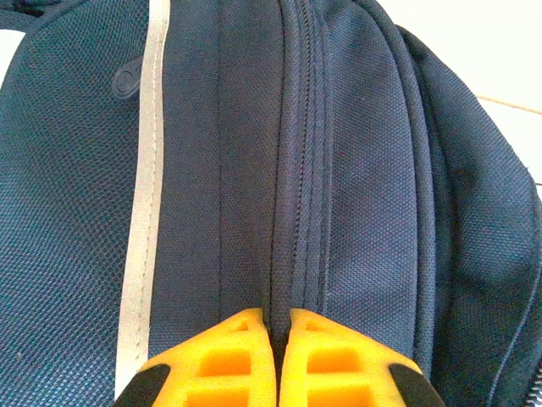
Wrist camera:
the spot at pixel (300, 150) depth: 9.3 cm
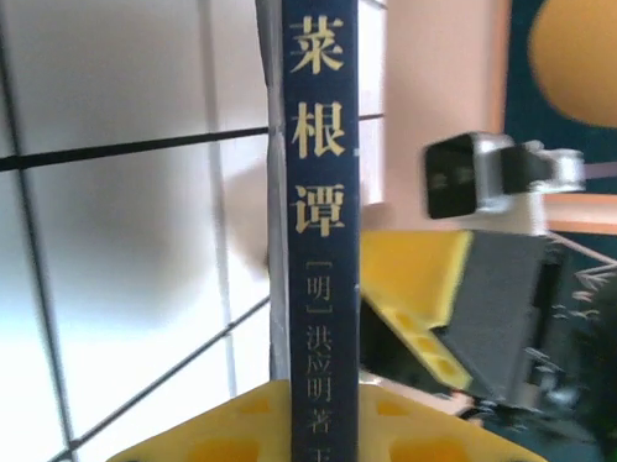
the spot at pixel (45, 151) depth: 15.2 cm
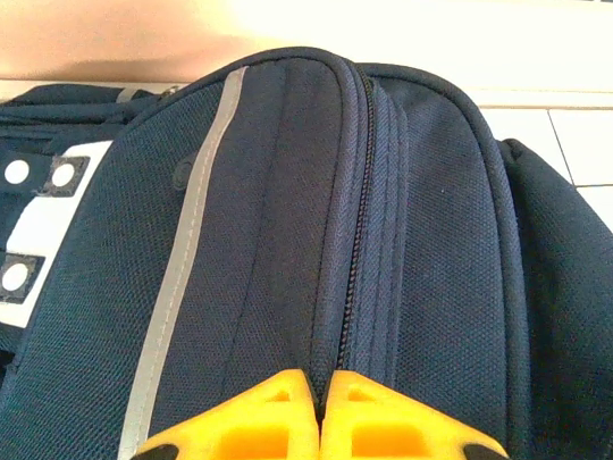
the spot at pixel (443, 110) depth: 15.4 cm
